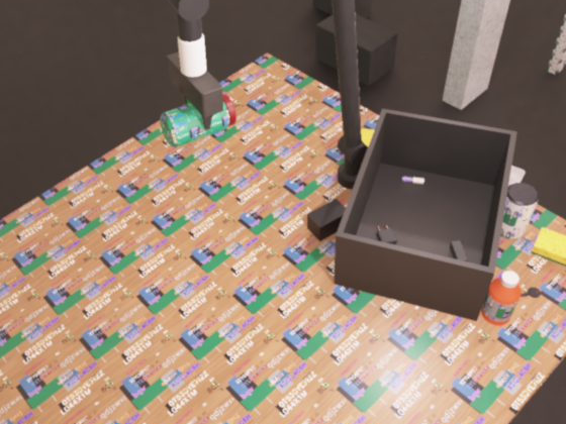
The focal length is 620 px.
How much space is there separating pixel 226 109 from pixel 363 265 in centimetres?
41.9

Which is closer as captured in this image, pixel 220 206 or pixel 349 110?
pixel 349 110

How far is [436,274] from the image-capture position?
123.2cm

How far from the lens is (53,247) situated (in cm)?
147.3

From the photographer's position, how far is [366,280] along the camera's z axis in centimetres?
132.4

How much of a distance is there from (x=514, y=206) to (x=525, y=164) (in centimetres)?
150.0

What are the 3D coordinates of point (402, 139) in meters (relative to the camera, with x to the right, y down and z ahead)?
(0.287, -0.174, 1.524)

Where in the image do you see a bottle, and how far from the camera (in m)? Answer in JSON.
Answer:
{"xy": [501, 299], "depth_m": 1.231}

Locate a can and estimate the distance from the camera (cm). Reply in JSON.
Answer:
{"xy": [519, 209], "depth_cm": 135.7}

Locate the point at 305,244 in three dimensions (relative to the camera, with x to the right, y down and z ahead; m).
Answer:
(0.052, 0.076, 1.450)

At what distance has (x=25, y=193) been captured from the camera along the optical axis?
2754mm

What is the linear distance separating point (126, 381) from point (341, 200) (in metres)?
0.655

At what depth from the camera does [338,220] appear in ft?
4.724

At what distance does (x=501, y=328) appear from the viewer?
1292 mm

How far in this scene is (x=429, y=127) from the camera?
1471 mm

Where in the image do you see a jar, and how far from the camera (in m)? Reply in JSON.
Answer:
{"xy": [192, 124], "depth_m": 1.155}

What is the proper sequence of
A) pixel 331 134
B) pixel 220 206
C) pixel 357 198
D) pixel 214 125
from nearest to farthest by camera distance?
pixel 214 125 → pixel 357 198 → pixel 220 206 → pixel 331 134

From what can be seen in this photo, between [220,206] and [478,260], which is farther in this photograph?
[220,206]

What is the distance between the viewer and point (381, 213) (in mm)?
1497

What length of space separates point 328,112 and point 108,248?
712 mm

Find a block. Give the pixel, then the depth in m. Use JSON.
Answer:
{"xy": [325, 219], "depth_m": 1.430}
